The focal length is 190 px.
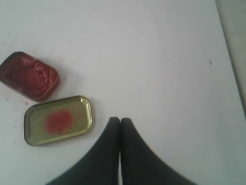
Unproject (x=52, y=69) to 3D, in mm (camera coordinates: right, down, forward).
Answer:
(-157, -33, 428)

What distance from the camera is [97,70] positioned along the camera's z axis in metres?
0.446

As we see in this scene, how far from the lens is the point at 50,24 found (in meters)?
0.503

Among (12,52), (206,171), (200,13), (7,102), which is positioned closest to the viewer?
(206,171)

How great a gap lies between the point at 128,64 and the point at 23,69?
0.797 ft

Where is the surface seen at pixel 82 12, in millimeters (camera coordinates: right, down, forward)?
(-111, -195, 522)

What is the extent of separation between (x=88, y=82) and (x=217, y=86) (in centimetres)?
29.6

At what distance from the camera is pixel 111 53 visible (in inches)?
18.45

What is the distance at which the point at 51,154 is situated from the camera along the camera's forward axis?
366mm

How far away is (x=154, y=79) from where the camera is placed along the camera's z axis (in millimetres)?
441

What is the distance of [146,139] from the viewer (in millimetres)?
382

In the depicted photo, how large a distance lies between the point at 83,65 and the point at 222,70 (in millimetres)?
332

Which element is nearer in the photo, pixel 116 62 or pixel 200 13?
pixel 116 62

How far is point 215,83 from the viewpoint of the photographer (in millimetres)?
441

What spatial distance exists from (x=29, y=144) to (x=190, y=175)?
31.2cm

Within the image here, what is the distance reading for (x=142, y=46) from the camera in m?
0.480

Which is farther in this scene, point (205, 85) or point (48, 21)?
point (48, 21)

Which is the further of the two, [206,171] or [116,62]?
[116,62]

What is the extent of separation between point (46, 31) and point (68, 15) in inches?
2.95

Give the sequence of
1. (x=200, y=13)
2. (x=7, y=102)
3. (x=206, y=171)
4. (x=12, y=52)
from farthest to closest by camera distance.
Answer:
(x=200, y=13) > (x=12, y=52) > (x=7, y=102) > (x=206, y=171)

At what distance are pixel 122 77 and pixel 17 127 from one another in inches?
9.48

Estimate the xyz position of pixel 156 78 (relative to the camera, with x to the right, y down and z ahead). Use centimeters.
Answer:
(7.9, -1.3, 44.1)

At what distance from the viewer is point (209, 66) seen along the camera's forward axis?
46.0 centimetres
